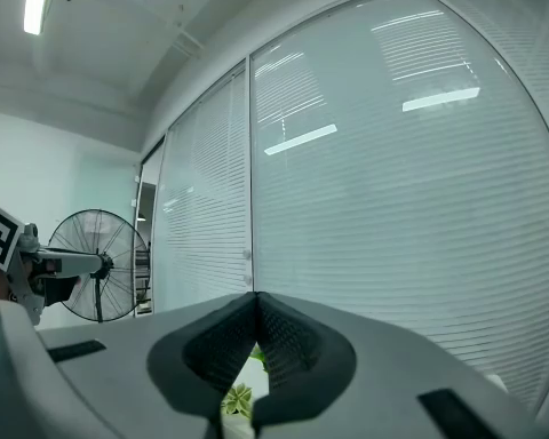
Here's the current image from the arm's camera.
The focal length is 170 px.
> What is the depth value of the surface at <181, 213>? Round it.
around 101 centimetres
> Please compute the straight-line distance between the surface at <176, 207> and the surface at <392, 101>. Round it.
around 125 centimetres
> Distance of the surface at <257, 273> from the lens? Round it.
around 63 centimetres
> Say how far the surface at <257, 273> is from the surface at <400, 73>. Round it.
around 87 centimetres
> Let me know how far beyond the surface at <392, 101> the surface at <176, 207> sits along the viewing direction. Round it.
around 64 centimetres
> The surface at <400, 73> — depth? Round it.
around 39 centimetres
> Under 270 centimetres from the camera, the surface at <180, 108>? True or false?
true
